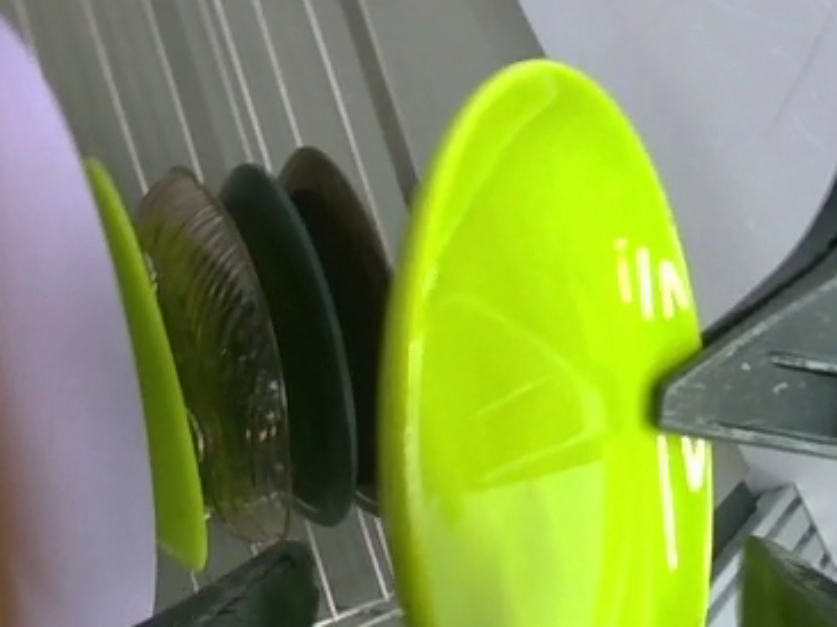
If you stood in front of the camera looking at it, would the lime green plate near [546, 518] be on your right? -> no
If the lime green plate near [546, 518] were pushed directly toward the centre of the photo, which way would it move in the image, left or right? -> left
